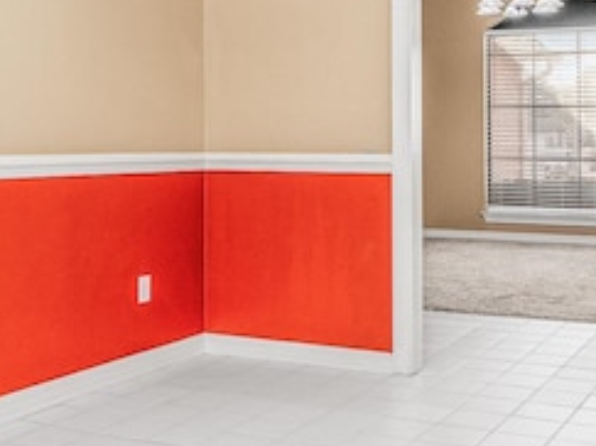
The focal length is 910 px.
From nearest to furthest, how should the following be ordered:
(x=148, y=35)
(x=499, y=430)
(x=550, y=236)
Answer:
(x=499, y=430)
(x=148, y=35)
(x=550, y=236)

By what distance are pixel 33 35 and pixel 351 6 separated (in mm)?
1378

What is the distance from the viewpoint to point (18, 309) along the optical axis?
11.2 feet

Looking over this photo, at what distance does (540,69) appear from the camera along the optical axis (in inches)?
329

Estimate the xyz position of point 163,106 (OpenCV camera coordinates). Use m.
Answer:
(-0.60, -0.53, 4.10)

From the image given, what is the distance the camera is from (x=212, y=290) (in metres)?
4.37

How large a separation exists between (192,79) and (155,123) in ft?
1.11

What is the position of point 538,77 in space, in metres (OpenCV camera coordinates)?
(2.27, -1.38, 8.38)

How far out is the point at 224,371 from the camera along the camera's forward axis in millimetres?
4047

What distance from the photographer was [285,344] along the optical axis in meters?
4.22

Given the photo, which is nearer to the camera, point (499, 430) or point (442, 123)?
point (499, 430)

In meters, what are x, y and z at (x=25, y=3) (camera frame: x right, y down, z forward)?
(-1.01, -0.82, 3.40)

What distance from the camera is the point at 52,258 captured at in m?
3.55

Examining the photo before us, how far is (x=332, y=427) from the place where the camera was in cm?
323

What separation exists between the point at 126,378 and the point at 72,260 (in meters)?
0.59

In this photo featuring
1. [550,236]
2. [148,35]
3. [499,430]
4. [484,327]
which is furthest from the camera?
[550,236]

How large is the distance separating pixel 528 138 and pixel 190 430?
6021mm

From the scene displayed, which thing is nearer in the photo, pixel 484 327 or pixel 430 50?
pixel 484 327

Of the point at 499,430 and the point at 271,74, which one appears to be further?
the point at 271,74

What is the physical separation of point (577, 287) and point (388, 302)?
2.42 metres

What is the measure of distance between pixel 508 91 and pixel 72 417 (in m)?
6.17

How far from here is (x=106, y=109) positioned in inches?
149

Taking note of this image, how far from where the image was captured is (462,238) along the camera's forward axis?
342 inches
